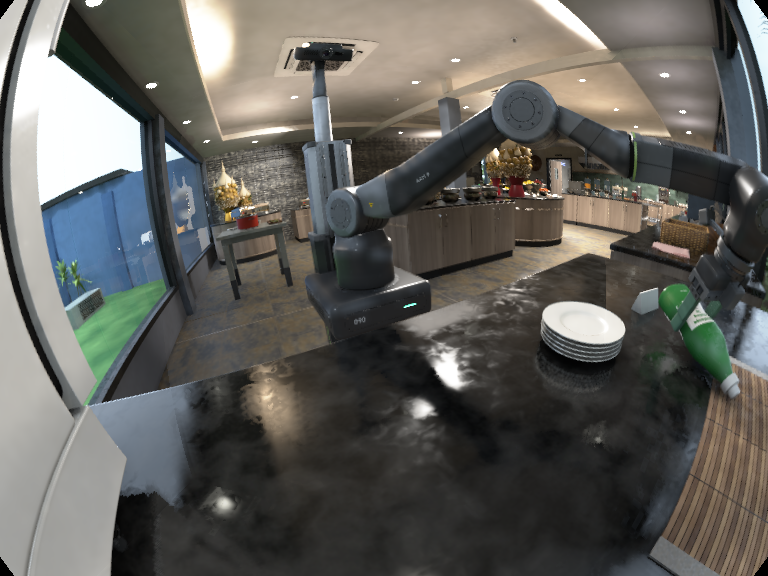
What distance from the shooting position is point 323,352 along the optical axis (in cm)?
43.5

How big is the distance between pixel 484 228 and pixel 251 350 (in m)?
3.047

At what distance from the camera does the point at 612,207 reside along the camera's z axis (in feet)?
16.931

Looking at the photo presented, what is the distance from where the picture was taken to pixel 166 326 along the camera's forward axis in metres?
2.147

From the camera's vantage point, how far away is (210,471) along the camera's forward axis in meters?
0.215

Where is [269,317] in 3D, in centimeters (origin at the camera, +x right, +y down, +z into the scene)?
(-116.1, 29.9, 269.7)

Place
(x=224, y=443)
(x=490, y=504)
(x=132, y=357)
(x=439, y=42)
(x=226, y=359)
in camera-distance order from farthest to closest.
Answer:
(x=439, y=42) > (x=226, y=359) > (x=132, y=357) > (x=224, y=443) > (x=490, y=504)

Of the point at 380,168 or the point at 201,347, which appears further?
the point at 380,168

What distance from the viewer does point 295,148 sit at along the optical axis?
21.581 ft

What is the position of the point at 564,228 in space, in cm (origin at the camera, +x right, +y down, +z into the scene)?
(448.2, -147.7, 592.5)

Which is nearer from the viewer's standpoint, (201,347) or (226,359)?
(226,359)

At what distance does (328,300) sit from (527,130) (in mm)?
511

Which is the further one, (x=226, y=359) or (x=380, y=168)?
(x=380, y=168)

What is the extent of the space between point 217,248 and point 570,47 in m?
6.986

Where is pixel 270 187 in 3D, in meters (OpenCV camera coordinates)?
(-2.940, -2.603, 6.603)

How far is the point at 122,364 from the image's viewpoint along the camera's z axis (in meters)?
1.166

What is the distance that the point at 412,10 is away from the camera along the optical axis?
173.5cm

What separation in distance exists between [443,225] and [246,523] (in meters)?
3.237

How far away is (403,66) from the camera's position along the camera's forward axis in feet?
10.340

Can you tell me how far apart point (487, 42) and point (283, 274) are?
4278 millimetres

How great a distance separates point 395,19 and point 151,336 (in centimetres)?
367.4

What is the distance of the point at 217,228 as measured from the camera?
16.481 ft

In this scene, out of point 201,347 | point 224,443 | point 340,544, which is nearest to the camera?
point 340,544
